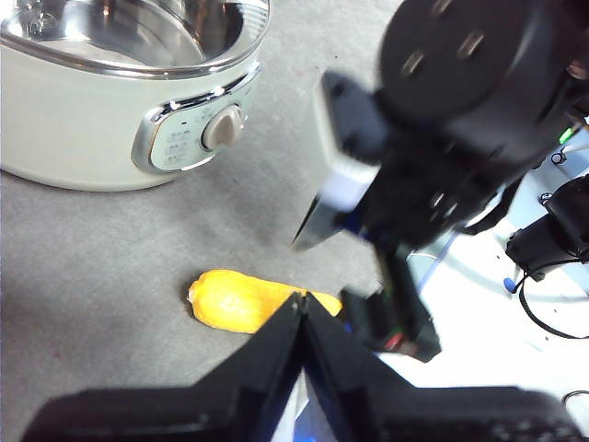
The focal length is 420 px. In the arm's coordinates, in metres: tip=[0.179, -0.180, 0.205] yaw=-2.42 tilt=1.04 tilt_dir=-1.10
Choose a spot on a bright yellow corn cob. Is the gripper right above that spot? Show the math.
Bright yellow corn cob: at (240, 302)
Going straight down, the gripper lands at: (184, 426)
Offset right in the picture ≈ 0.023 m
Offset up in the picture ≈ 0.081 m
Picture right, in the arm's axes = (cos(yaw), sin(yaw)) = (cos(-2.42), sin(-2.42)) = (-0.751, -0.661)
Picture up, in the arm's axes = (-sin(yaw), cos(yaw)) = (0.661, -0.751)
Move = offset right × picture right + offset up × picture up = 0.023 × (-0.751, -0.661) + 0.081 × (0.661, -0.751) = (0.036, -0.076) m
Goal = tip + move = (0.179, -0.180) + (0.036, -0.076) = (0.215, -0.256) m
Distance to move = √(0.036² + (-0.076)²) = 0.084 m
Lined up (within 0.02 m)? 0.084 ≥ 0.02, so no
